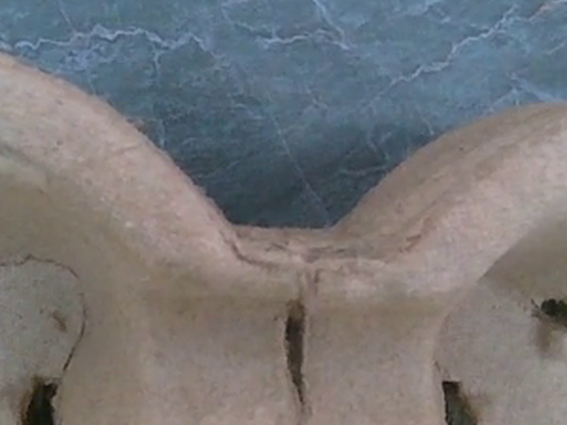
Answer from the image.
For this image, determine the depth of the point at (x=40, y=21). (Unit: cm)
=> 12.6 centimeters
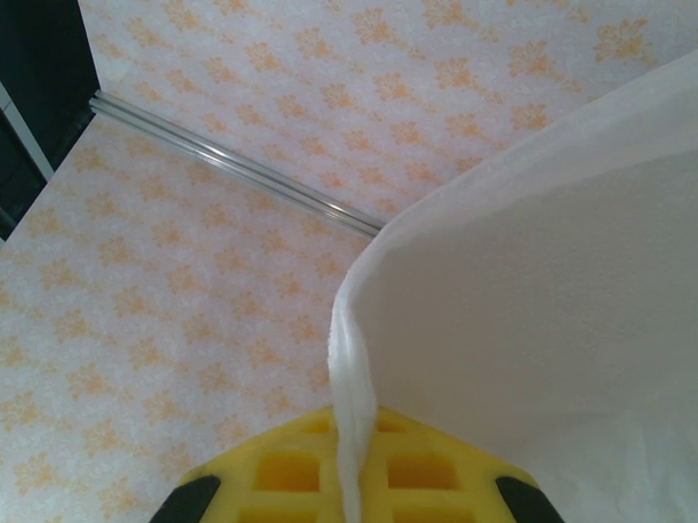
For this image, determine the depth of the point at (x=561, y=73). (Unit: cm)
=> 53.0 centimeters
